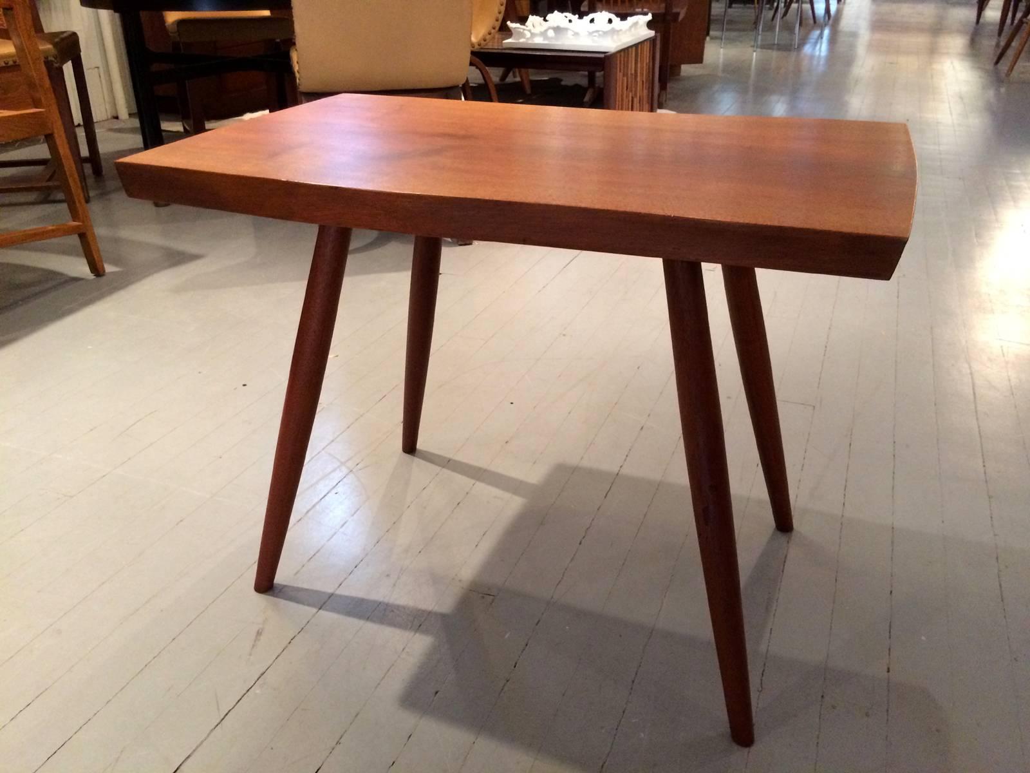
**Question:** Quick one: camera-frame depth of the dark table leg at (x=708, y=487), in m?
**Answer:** around 1.15 m

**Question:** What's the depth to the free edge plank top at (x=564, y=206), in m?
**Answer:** around 1.10 m

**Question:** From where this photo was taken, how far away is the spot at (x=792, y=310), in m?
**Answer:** around 1.70 m

